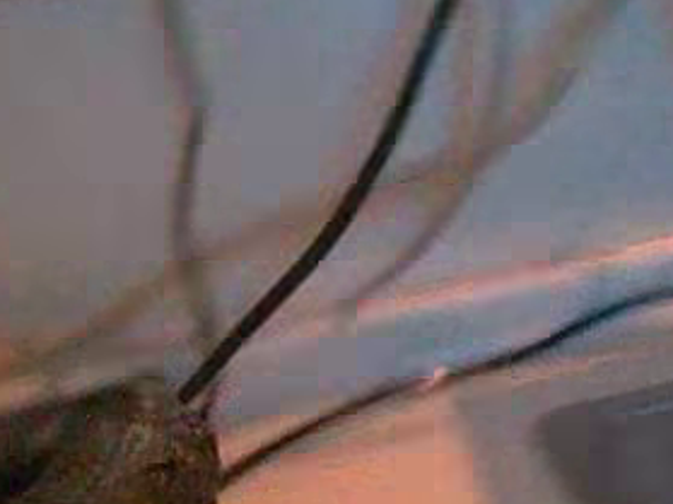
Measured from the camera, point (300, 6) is 15.1 inches away.
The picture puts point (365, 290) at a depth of 17.1 inches.
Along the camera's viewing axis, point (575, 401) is 15.7 inches out.
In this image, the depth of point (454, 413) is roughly 16.1 inches.
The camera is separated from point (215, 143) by 15.6 inches.
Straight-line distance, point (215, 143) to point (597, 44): 6.2 inches.
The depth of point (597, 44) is 15.9 inches.
